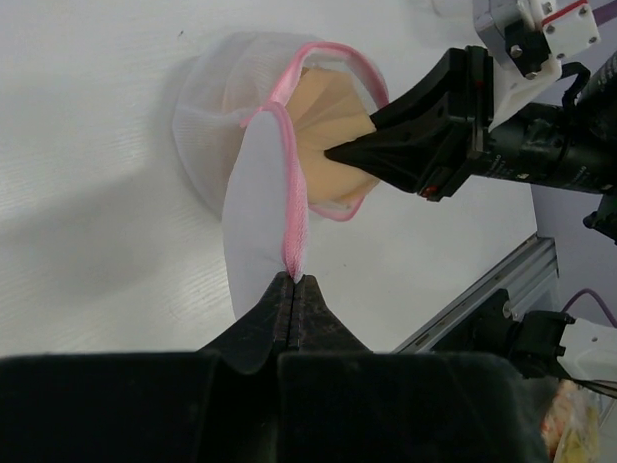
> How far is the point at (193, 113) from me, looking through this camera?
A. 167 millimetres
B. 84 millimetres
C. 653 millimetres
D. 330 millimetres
D. 330 millimetres
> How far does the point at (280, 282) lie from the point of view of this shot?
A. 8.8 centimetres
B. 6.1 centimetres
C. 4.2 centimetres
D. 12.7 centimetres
D. 12.7 centimetres
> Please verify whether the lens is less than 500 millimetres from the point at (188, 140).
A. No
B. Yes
B. Yes
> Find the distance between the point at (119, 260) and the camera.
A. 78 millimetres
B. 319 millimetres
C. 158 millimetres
B. 319 millimetres
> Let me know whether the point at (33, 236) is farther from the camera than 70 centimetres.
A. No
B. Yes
A. No
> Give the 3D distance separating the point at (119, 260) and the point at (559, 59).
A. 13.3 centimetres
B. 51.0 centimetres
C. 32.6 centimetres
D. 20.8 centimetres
C. 32.6 centimetres
